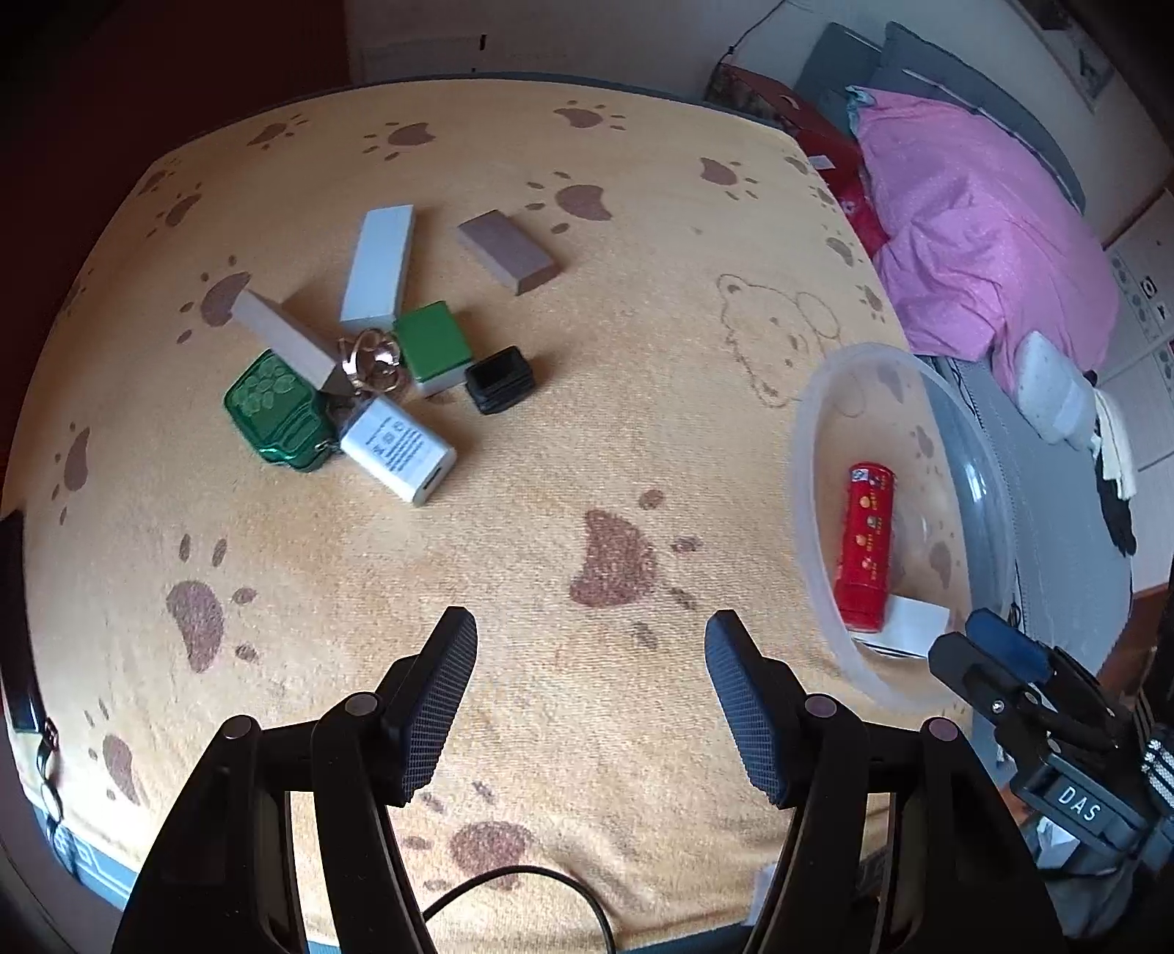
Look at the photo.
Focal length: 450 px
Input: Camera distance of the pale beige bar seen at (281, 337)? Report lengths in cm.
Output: ~16.8 cm
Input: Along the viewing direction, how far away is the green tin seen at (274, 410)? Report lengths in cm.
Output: ~16.9 cm
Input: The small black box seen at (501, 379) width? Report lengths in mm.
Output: ~30 mm
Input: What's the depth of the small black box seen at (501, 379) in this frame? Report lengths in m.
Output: ~0.191 m
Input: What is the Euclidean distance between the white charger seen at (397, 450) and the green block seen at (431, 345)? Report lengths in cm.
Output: ~5.4 cm
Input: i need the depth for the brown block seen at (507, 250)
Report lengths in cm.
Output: ~22.0 cm
